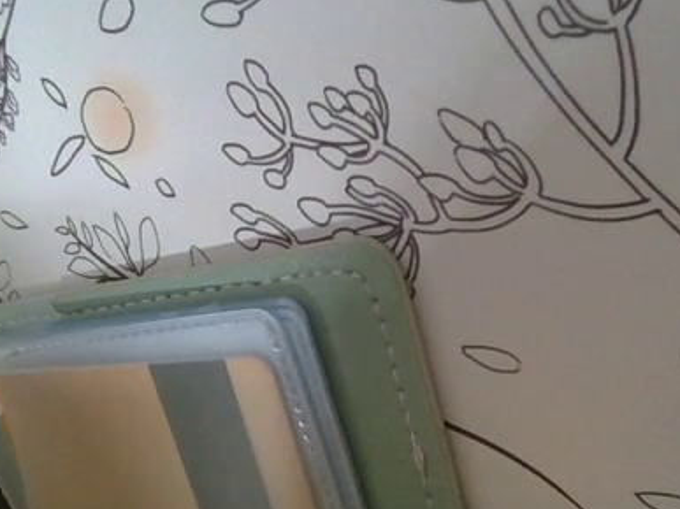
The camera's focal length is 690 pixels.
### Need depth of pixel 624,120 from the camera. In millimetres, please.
64 mm.

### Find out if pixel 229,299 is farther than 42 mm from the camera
Yes.

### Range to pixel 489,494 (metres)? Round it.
0.08 m.

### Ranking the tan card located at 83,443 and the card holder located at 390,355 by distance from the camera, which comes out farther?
The tan card.

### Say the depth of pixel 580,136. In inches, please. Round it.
3 in.

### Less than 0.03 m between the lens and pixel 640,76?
No.

